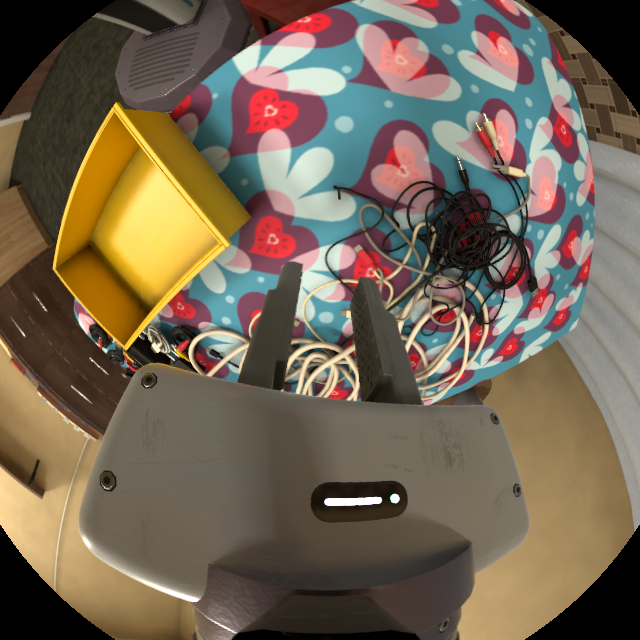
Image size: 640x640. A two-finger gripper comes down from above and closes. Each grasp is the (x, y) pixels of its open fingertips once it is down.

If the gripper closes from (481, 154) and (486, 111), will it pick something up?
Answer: No

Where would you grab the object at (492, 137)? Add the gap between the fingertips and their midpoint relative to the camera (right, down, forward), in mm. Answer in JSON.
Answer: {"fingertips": [[498, 189], [500, 121]], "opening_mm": 73, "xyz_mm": [171, -156, 127]}

